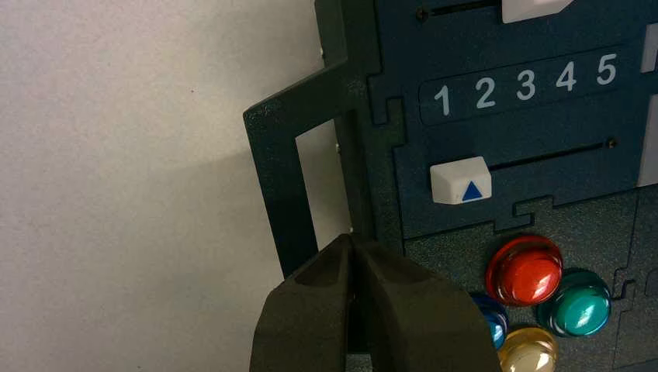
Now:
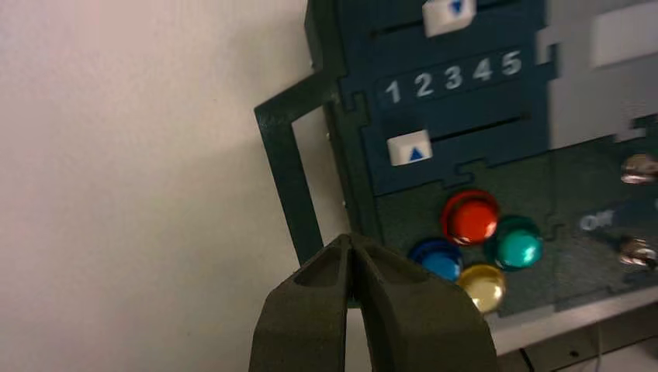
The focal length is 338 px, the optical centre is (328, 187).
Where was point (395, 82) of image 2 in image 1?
[446, 87]
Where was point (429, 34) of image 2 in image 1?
[506, 19]
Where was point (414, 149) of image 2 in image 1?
[469, 184]
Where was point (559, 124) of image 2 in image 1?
[654, 154]
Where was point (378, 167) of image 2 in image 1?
[412, 201]
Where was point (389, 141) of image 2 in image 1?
[433, 169]
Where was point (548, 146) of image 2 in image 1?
[636, 183]
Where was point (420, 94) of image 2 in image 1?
[479, 105]
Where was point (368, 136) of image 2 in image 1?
[402, 160]
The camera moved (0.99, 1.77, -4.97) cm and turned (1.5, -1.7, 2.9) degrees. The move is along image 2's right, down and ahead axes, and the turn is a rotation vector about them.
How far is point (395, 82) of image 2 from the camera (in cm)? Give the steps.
Match in image 1: (446, 87)
Lens distortion: small
With the camera's turn undone = (446, 87) rotated by (-1.5, 1.7, -2.9) degrees = (451, 89)
Disparity in x = 451 - 395 = 56 px
Pixels from centre = 451 - 328 = 123 px
Depth = (focal length * move right - pixels from centre * move ahead) / disparity = (338 * 0.99 - 123 * (-4.97)) / 56 = (334.62 - (-611.31)) / 56 = 945.93 / 56 = 16.9 cm
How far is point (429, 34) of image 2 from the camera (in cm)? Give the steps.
Match in image 1: (506, 19)
Lens distortion: small
With the camera's turn undone = (506, 19) rotated by (-1.5, 1.7, -2.9) degrees = (508, 18)
Disparity in x = 508 - 429 = 79 px
Pixels from centre = 508 - 328 = 180 px
Depth = (focal length * move right - pixels from centre * move ahead) / disparity = (338 * 0.99 - 180 * (-4.97)) / 79 = (334.62 - (-894.6)) / 79 = 1229.22 / 79 = 15.6 cm
